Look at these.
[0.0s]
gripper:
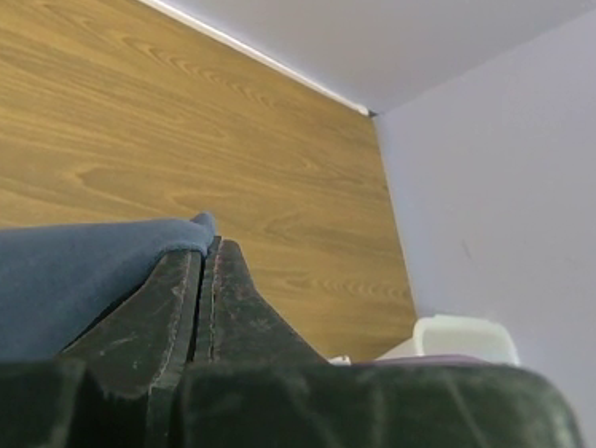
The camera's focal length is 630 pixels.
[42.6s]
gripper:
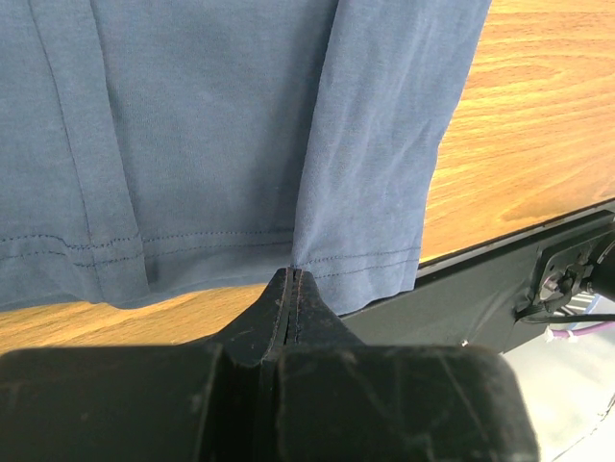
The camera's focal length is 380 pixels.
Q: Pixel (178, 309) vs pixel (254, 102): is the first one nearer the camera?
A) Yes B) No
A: B
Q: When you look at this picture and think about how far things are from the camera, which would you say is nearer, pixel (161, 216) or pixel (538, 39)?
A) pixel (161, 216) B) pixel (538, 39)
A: A
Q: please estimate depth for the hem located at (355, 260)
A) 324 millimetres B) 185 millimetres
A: B
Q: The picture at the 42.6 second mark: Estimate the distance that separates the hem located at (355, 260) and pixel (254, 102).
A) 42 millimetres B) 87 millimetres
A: B
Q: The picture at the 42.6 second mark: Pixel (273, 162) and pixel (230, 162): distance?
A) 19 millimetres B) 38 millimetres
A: A
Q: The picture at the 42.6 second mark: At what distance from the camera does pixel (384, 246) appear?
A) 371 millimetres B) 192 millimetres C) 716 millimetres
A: B
